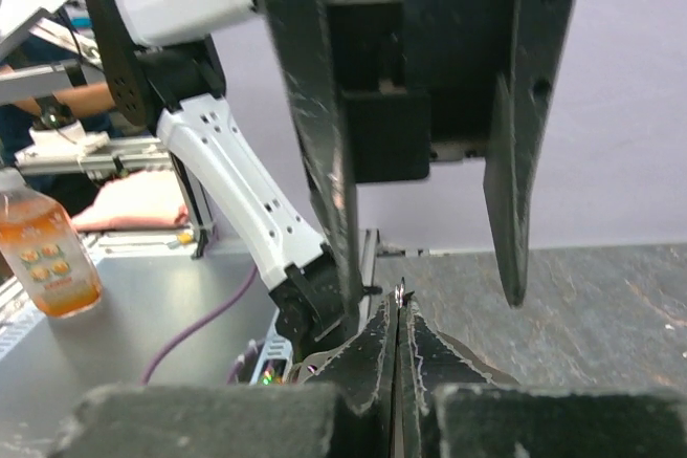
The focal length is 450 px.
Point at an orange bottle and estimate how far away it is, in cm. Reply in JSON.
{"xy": [41, 252], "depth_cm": 57.3}
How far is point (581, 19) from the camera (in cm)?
61.2
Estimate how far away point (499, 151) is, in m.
0.185
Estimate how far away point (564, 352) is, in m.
0.537
